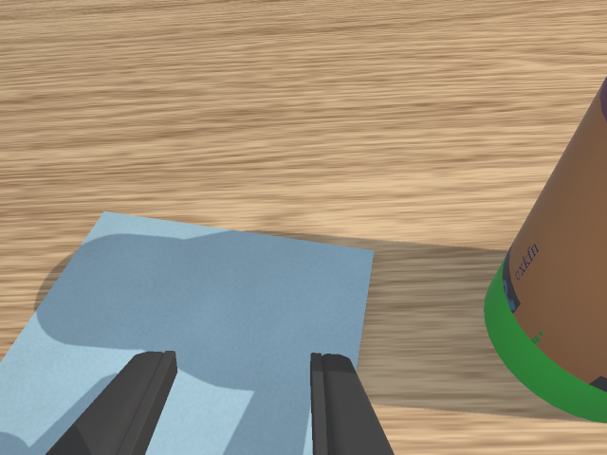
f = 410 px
Question: Work out how far the tile located at column 198, row 310 is from the camera's viewpoint. Tell me briefly.
Answer: Approximately 0.104 m.

Question: closest to cam between the spot at column 101, row 73 and the spot at column 71, row 247? Tell me briefly.
Answer: The spot at column 71, row 247, it seems.

Question: What distance is there between the spot at column 505, row 237 and the tile located at column 198, row 310? Tell me briefly.
Answer: 0.086 m or so.

Question: What's the z-distance of the spot at column 388, row 355 from the camera? Tell me briefly.
Answer: Somewhere near 0.096 m.

Question: Find the distance between the spot at column 505, row 237 and the camera. Answer in a sentence.
Answer: Its depth is about 0.115 m.

Question: Farther one, the spot at column 221, row 114 or the spot at column 216, row 381? Answer in a sentence.
Answer: I'd go with the spot at column 221, row 114.

Question: What's the z-distance of the spot at column 149, row 81 from the camera? Answer in a sentence.
Answer: The depth is 0.177 m.

Question: Work out how far the spot at column 149, row 81 is from the spot at column 216, row 381. Answer in a sentence.
Answer: The distance is about 0.138 m.

